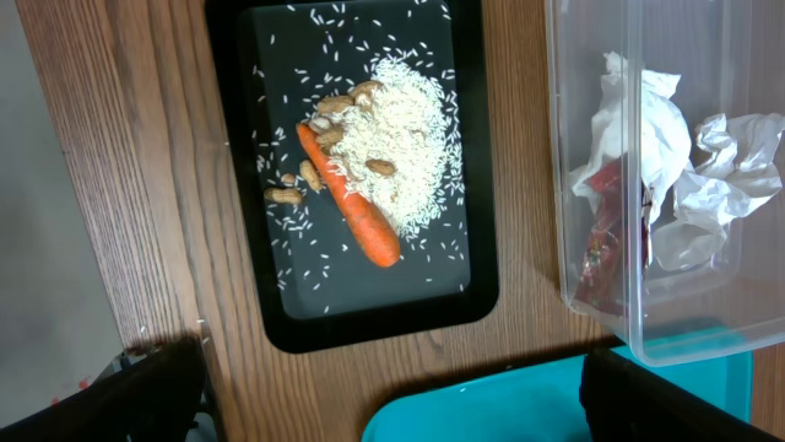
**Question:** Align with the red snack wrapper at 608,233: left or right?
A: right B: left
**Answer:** A

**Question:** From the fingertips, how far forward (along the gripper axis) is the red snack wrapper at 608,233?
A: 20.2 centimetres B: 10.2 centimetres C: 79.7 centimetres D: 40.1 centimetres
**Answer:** A

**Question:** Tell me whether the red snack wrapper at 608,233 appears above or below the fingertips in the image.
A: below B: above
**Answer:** B

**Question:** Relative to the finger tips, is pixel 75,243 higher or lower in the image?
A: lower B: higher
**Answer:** B

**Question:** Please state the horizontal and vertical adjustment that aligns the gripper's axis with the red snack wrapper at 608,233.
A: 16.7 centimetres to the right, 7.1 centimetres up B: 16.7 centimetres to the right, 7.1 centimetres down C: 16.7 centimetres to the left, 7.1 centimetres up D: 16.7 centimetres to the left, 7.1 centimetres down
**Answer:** B

